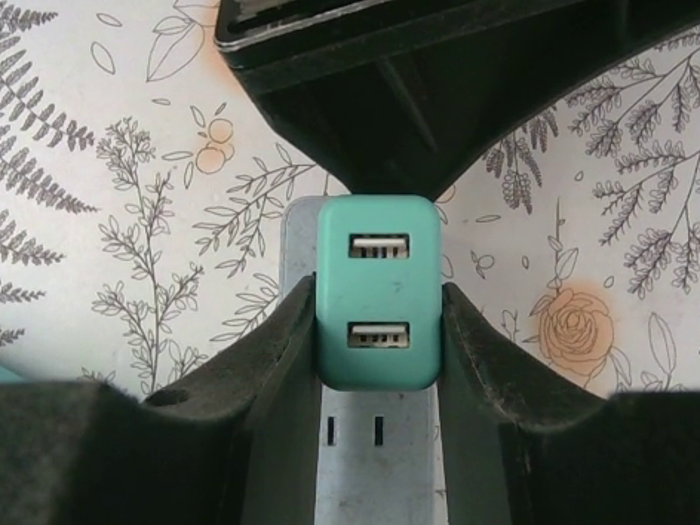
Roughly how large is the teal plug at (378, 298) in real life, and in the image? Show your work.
Actual span ≈ 3.9 cm
Edges: (378, 196), (378, 389)
Span in pixels = 389 - 196 = 193 px
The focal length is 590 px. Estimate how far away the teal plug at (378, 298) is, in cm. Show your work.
Depth = focal length × actual span / span in pixels = 590 × 3.9 / 193 = 11.9 cm
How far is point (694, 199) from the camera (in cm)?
20.6
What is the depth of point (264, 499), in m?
0.063
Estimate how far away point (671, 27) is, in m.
0.095
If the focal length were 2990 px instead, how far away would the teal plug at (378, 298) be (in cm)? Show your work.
Depth = focal length × actual span / span in pixels = 2990 × 3.9 / 193 = 60.4 cm
